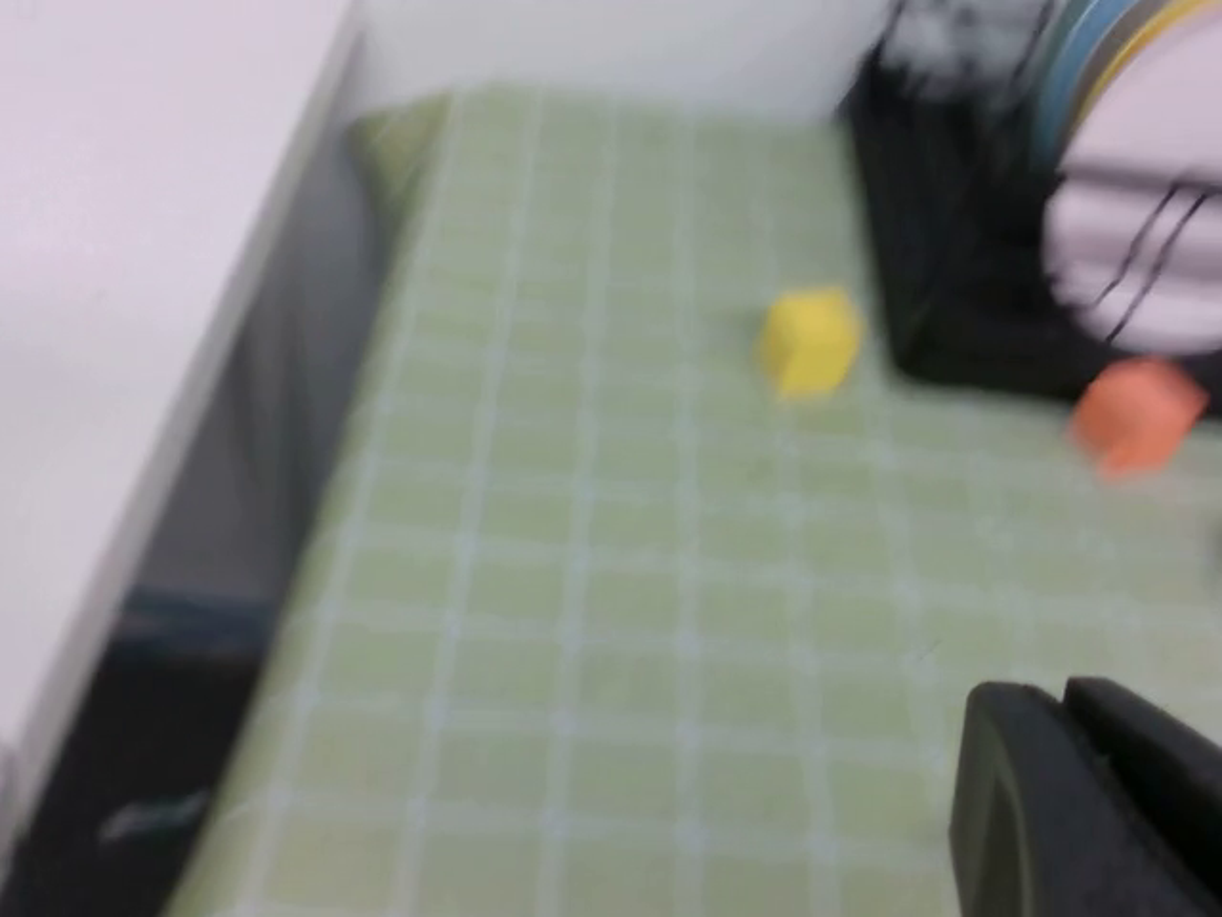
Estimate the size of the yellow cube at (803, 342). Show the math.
True size ~ 5.5 cm
Endpoints: (758, 347), (861, 337)
Size in pixels = sqrt((861 - 758)**2 + (347 - 337)**2) = 103 px
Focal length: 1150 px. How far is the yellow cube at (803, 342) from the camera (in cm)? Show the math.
Distance from the camera = focal length * true size / size in pixels = 1150 * 5.5 / 103 = 61.4 cm
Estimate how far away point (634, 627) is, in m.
0.485
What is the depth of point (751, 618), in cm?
49.5
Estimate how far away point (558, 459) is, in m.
0.553
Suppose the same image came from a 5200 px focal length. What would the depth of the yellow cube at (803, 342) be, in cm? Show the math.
Distance from the camera = focal length * true size / size in pixels = 5200 * 5.5 / 103 = 277.7 cm
